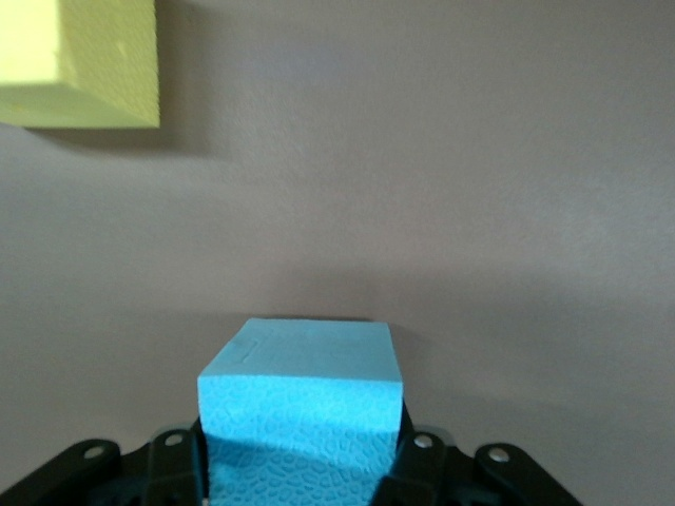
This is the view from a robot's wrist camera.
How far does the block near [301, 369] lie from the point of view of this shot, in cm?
12.6 cm
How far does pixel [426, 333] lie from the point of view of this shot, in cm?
18.2 cm
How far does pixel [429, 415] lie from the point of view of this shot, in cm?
18.6 cm
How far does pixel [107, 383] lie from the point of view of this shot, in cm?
19.0 cm
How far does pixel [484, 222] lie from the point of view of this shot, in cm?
17.6 cm
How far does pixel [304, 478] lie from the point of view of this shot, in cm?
12.3 cm
